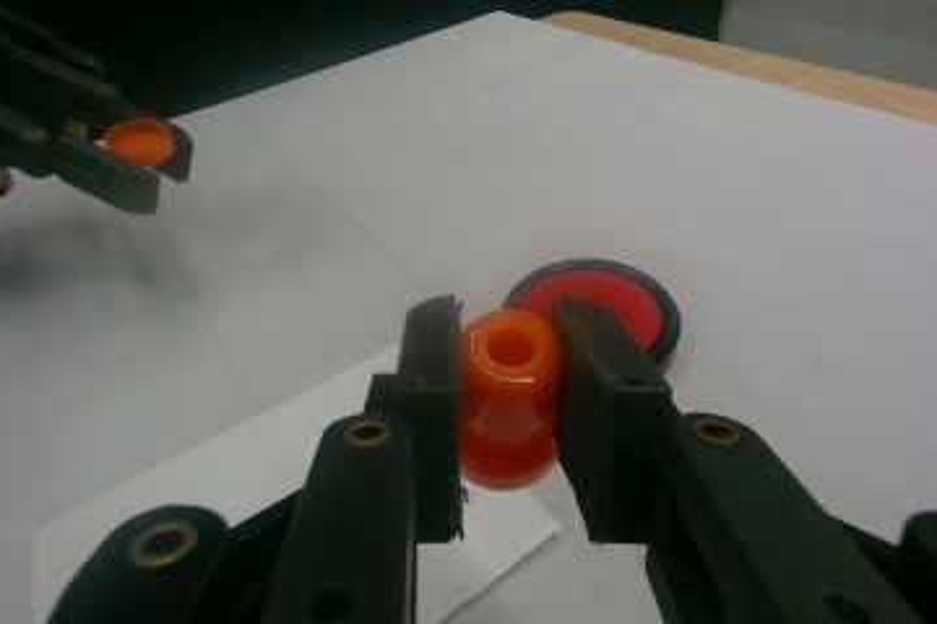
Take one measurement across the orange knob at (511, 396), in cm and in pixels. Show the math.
Real span ≈ 3.0 cm
Endpoints: (509, 488), (513, 311)
Span in the image = sqrt((513 - 509)^2 + (488 - 311)^2) = 177 px
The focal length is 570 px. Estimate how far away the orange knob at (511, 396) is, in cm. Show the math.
Depth = focal length * real span / span in the image = 570 * 3.0 / 177 = 9.7 cm
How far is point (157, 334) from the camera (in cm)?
26.4
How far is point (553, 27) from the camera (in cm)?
52.0
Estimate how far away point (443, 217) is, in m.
0.309
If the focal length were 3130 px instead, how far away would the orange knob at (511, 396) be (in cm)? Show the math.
Depth = focal length * real span / span in the image = 3130 * 3.0 / 177 = 53.1 cm
